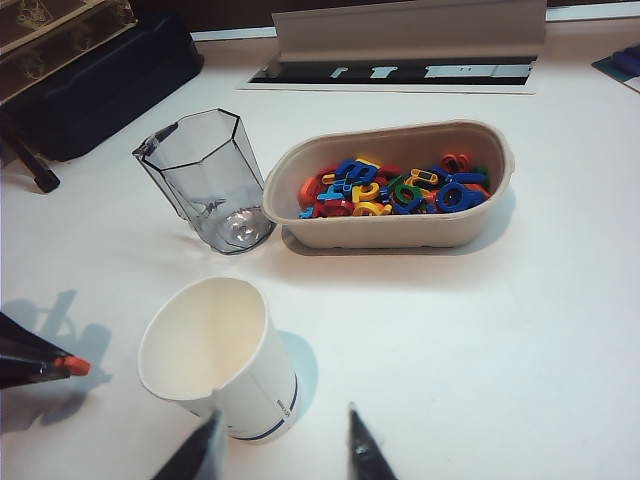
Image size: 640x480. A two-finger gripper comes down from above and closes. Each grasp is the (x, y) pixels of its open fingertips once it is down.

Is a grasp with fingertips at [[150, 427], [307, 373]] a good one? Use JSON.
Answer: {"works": true}

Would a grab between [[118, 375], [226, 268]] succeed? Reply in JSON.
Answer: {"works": false, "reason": "slips"}

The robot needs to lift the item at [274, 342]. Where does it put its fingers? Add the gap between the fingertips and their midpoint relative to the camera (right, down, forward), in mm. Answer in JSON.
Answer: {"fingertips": [[157, 420], [287, 307]], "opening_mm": 90, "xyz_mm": [-55, 68, 254]}

